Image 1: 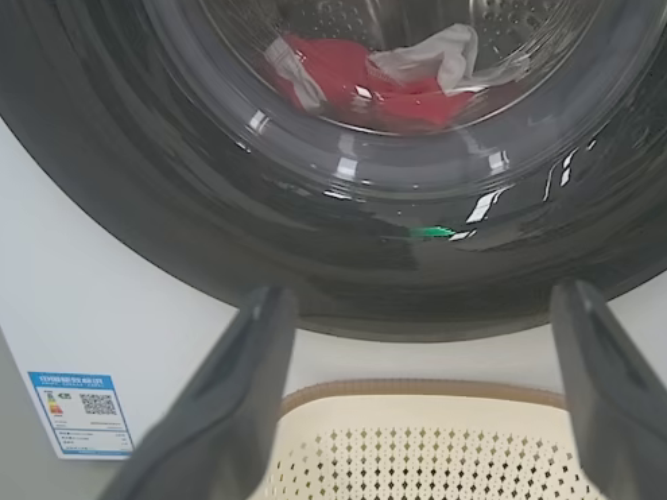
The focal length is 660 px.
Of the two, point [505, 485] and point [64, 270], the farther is point [505, 485].
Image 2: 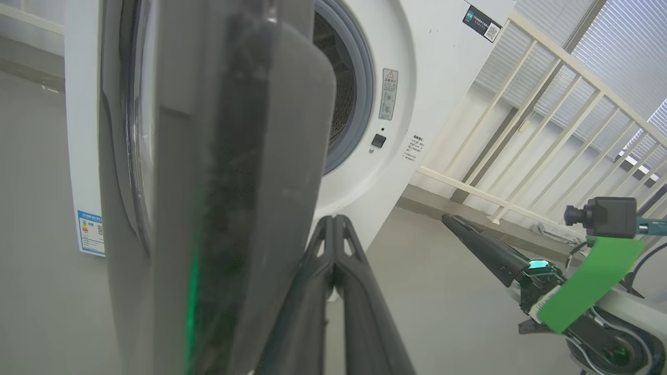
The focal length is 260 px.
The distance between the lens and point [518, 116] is 126.6 cm.
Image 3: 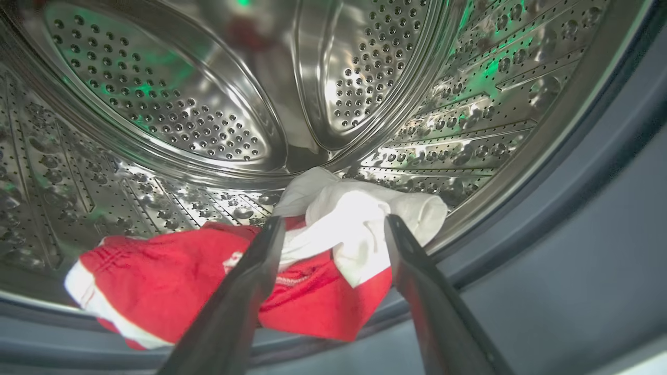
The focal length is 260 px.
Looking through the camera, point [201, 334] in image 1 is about 49.7 cm away.
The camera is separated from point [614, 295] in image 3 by 11.3 cm.
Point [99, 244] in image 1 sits 46.2 cm from the camera.
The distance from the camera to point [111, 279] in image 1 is 47.8 cm.
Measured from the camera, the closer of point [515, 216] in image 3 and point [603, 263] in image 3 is point [603, 263] in image 3.
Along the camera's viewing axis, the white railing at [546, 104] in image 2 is 123.3 cm out.
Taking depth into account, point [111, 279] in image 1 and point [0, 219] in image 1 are 7.8 cm apart.
